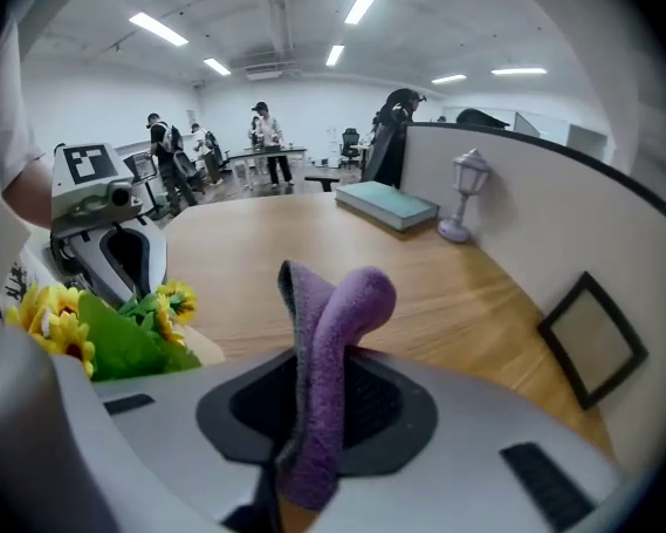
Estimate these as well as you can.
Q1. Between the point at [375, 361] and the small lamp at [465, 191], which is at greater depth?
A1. The small lamp at [465, 191].

